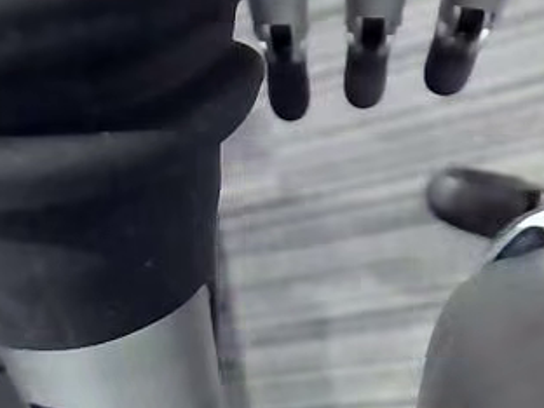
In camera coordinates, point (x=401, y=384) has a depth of 0.59 m.
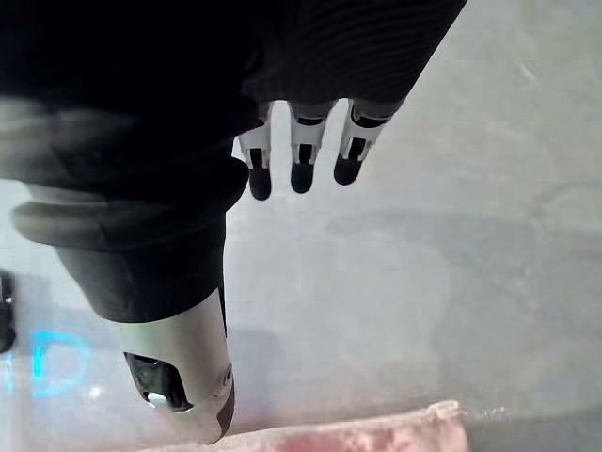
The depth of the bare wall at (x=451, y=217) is 0.30 m.
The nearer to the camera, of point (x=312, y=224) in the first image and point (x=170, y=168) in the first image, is point (x=170, y=168) in the first image.
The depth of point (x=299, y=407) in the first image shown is 0.65 m.
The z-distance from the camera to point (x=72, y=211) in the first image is 0.06 m.
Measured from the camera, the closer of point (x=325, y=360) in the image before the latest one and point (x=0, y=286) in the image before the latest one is point (x=0, y=286) in the image before the latest one.
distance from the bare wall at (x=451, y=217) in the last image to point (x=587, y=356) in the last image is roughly 0.21 m
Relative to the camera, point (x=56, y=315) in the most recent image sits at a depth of 0.25 m.
